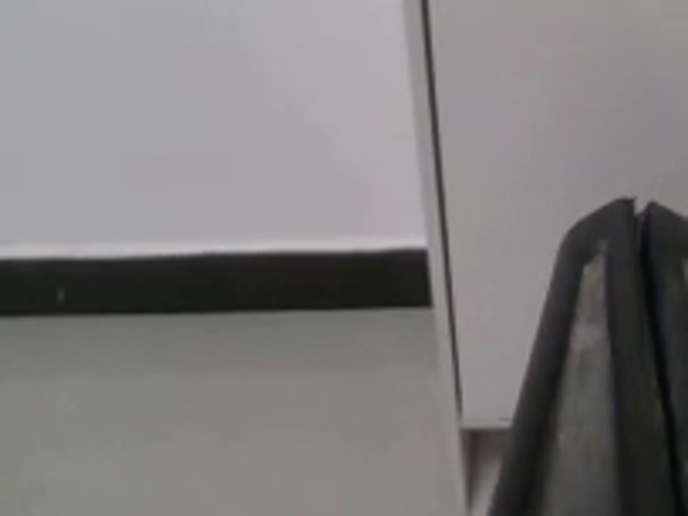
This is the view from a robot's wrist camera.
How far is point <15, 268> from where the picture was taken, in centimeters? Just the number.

108.0

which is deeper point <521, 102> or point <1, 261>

point <1, 261>

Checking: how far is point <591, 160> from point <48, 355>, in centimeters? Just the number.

63.5

